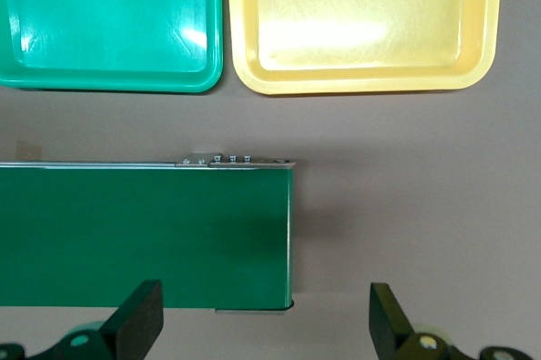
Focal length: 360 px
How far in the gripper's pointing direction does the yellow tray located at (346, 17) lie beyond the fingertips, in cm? 23.2 cm
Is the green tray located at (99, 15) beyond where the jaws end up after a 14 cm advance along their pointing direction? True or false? True
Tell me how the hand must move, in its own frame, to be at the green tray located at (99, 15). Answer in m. 0.194 m to the left, 0.192 m up, 0.236 m forward
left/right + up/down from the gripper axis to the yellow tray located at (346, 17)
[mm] 70 mm to the right, 188 mm up
